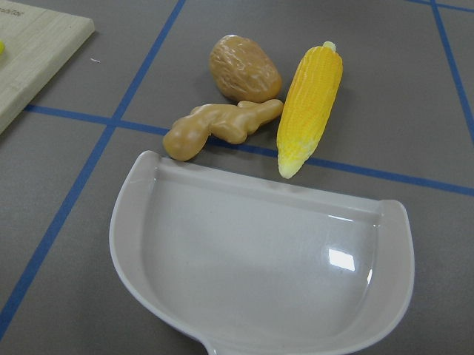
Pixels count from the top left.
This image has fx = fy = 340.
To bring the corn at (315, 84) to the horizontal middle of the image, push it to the left.
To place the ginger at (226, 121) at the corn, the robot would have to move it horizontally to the right in the image.
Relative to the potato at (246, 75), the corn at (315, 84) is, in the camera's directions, 7.0 centimeters right, 1.2 centimeters down and 0.9 centimeters back.
